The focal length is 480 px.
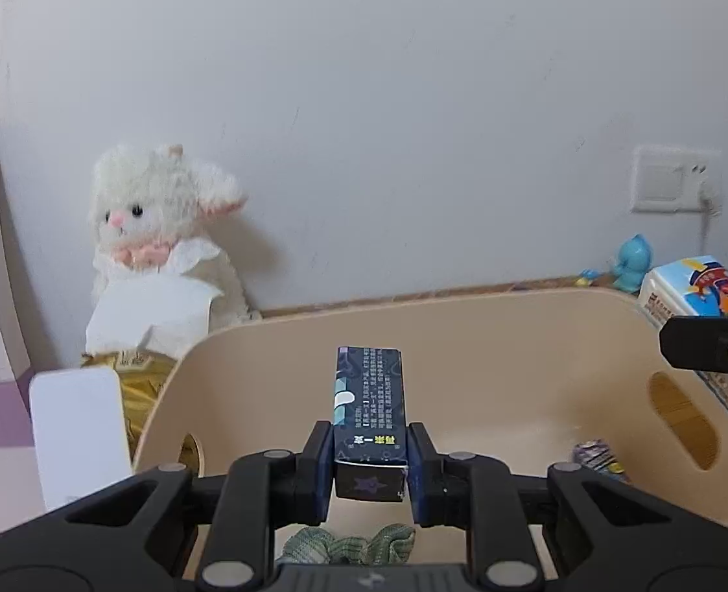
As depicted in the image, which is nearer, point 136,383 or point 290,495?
point 290,495

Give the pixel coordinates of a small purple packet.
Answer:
[598,456]

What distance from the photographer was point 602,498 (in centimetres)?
8.1

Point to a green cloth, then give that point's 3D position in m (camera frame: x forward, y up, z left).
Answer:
[351,546], at (0.233, -0.133, 0.007)

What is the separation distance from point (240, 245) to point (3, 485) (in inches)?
18.81

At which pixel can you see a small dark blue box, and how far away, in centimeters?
[371,407], 14.1 centimeters

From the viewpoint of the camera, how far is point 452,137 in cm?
51.2

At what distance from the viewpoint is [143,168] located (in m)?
0.390

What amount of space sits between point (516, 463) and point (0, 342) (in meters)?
0.543

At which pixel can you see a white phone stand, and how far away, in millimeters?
[76, 433], 240 millimeters

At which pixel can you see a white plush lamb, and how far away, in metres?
[157, 244], 0.408 metres

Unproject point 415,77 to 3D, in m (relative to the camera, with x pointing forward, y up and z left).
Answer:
(0.479, 0.234, -0.054)

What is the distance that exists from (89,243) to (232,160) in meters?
0.199

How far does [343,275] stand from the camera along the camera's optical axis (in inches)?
22.37

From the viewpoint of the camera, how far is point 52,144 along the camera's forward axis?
448mm

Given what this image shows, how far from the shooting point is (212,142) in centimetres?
48.2

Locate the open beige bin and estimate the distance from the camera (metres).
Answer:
(500, 321), 0.313 metres

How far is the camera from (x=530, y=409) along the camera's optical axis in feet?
1.122

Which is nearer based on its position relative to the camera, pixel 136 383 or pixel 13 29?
pixel 136 383

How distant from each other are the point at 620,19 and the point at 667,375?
0.458 meters

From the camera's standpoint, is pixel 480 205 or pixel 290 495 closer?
pixel 290 495

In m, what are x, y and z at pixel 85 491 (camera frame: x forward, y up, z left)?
(0.234, -0.113, 0.165)

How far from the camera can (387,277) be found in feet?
1.891
